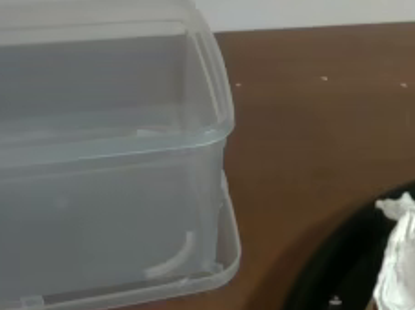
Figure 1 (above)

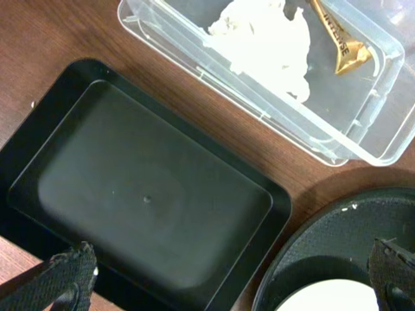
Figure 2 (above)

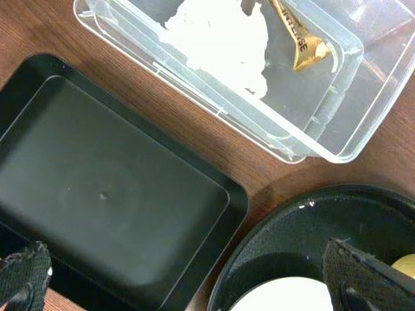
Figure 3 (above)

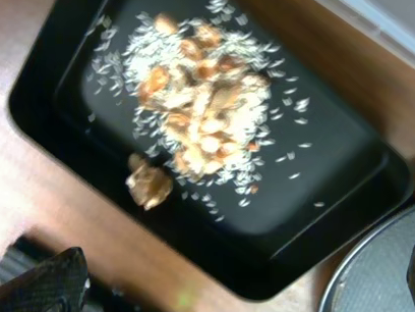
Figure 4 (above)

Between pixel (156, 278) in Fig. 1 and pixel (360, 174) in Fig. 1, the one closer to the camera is pixel (156, 278) in Fig. 1.
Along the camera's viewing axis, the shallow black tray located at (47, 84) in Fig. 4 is 0.29 m out.
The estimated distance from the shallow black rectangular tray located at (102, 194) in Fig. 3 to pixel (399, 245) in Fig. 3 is 0.38 m.
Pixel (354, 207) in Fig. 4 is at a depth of 0.26 m.
